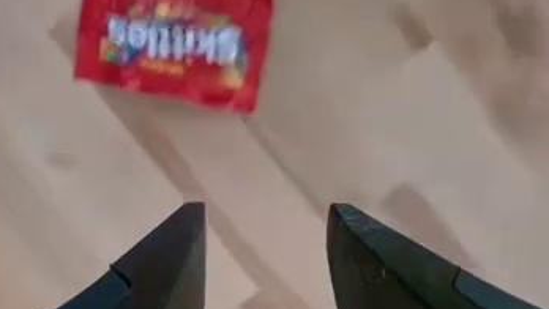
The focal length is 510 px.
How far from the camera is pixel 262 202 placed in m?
0.239

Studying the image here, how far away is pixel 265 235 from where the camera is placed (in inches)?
9.54

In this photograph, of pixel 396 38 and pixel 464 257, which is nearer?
pixel 396 38

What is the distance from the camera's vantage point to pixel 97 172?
232mm

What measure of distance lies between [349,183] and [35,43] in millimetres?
155

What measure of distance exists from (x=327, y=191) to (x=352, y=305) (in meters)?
0.150

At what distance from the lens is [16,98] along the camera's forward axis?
0.223 m

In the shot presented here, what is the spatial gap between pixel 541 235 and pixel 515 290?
29 millimetres

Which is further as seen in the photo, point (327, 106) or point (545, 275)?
point (545, 275)

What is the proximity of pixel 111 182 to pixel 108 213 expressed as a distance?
0.015 meters

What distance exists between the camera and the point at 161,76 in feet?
0.723

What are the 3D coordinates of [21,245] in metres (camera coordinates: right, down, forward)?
(-0.120, 0.043, 0.235)

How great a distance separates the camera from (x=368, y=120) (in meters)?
0.236

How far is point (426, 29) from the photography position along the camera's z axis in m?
0.230

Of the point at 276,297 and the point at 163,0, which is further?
the point at 276,297

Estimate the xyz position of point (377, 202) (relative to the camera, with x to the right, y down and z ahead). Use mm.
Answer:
(47, 22, 243)

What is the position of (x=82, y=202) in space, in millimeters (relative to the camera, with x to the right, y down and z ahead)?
(-90, 22, 234)

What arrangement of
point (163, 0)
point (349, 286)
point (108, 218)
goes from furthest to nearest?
point (108, 218)
point (163, 0)
point (349, 286)

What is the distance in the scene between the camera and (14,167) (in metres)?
0.229

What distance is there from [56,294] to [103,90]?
0.333 feet

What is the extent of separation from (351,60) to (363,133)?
0.033 metres

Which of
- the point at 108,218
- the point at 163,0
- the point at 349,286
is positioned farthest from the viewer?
the point at 108,218

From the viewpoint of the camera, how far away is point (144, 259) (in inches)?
3.07
